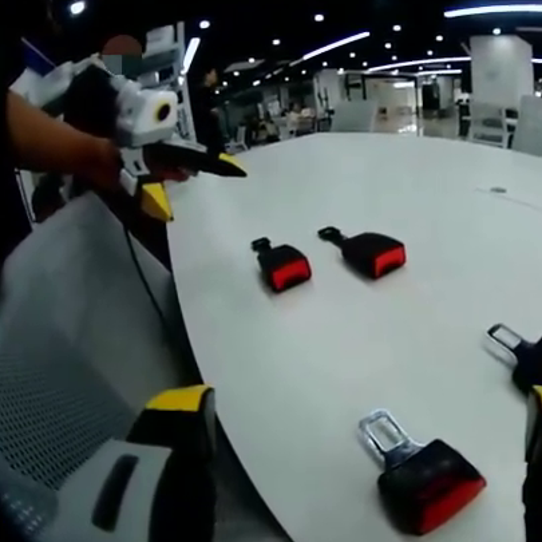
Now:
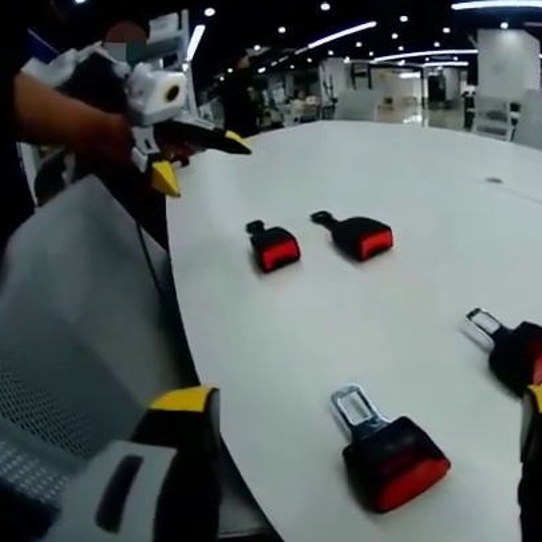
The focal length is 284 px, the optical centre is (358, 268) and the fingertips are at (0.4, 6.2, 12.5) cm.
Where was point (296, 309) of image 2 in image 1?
[311, 331]
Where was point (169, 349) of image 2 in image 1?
[173, 366]
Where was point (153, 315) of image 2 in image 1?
[154, 331]
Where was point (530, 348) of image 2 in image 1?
out of view
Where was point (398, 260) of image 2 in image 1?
[410, 276]
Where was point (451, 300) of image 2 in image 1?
[466, 316]
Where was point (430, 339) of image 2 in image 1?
[452, 357]
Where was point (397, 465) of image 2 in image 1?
[434, 490]
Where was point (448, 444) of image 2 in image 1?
[480, 463]
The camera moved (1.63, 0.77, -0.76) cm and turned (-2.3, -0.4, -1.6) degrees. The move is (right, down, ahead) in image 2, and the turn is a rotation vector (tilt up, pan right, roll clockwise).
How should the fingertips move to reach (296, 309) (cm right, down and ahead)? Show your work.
In image 1: (311, 331)
Lens distortion: small
With the camera's turn undone = (311, 331) rotated by (2.3, 0.4, 1.6) degrees = (312, 318)
Shift in x = 312 - 296 = 16 px
Pixels from centre = 312 - 358 = -46 px
Depth = (focal length * move right - pixels from centre * move ahead) / shift = (284 * 1.63 - (-46) * (-0.76)) / 16 = (462.92 - 34.96) / 16 = 427.96 / 16 = 26.7 cm
Right of the camera ~ -6.0 cm
Down from the camera ~ 4.0 cm
From the fingertips = (right, down, depth) - fingertips = (-6.0, 4.0, 26.7) - (0.4, 6.2, 12.5) = (-6.4, -2.2, 14.2) cm
Is that point where the fingertips would close? no
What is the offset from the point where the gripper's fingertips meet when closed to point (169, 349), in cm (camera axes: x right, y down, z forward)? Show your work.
In image 1: (173, 366)
Lens distortion: too large to triangulate
Estimated depth ~ 23.1 cm
Right of the camera ~ -19.1 cm
Down from the camera ~ 8.2 cm
From the fingertips = (right, down, depth) - fingertips = (-19.1, 8.2, 23.1) - (0.4, 6.2, 12.5) = (-19.5, 2.0, 10.6) cm
Is that point where the fingertips would close? no
